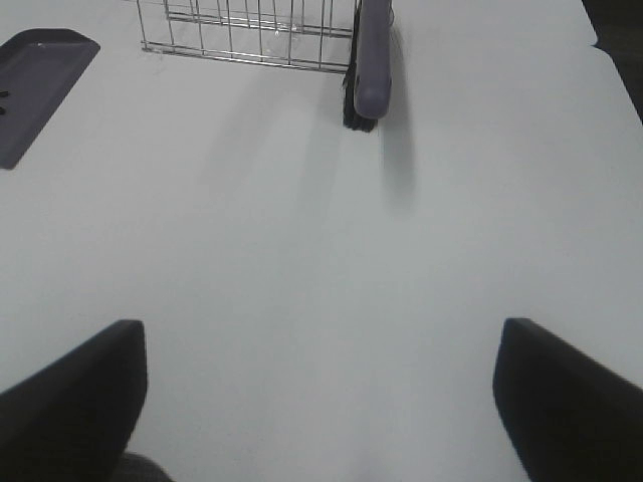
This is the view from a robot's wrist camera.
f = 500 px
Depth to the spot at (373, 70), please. Its depth is about 38.5 cm.
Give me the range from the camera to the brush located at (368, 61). About 39.9 cm from the camera.
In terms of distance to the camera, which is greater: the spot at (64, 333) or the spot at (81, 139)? That would be the spot at (81, 139).
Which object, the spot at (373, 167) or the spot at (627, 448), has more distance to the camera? The spot at (373, 167), by depth.
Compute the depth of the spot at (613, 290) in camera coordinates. Roughly 42.5 cm.
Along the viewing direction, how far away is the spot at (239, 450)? The depth is 33.2 cm.
